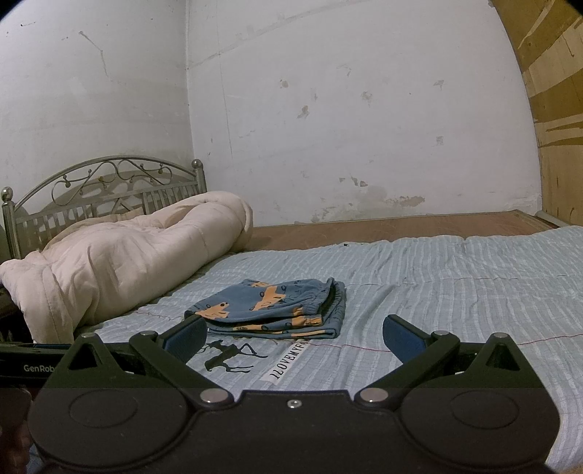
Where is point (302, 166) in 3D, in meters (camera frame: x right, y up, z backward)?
(0.045, 0.523, -1.624)

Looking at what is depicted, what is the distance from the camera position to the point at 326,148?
1523 mm

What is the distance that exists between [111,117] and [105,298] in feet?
4.82

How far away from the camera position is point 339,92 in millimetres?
1381

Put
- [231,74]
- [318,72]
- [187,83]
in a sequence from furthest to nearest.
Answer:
[187,83], [231,74], [318,72]

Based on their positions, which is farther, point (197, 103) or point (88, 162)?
point (197, 103)

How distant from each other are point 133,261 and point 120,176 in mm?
1193

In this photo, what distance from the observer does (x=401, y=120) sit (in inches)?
50.57

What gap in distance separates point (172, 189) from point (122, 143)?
500 millimetres

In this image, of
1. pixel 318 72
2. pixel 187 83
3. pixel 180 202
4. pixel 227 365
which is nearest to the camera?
pixel 227 365

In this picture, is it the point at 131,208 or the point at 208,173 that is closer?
the point at 131,208

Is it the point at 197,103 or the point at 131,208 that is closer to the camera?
the point at 131,208

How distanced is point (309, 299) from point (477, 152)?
1345 mm

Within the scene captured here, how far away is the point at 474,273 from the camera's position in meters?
0.42

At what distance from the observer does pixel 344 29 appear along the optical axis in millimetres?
1227

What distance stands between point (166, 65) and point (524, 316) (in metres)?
2.44

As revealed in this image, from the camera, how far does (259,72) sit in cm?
154.7

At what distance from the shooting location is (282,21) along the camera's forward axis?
1.35m

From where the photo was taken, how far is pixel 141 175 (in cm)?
154.3

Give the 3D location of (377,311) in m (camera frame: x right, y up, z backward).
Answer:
(0.121, -0.088, -0.381)

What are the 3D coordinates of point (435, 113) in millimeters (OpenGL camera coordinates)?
(752, 736, -1183)

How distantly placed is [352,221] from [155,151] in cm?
140.3

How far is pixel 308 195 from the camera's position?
1664 millimetres
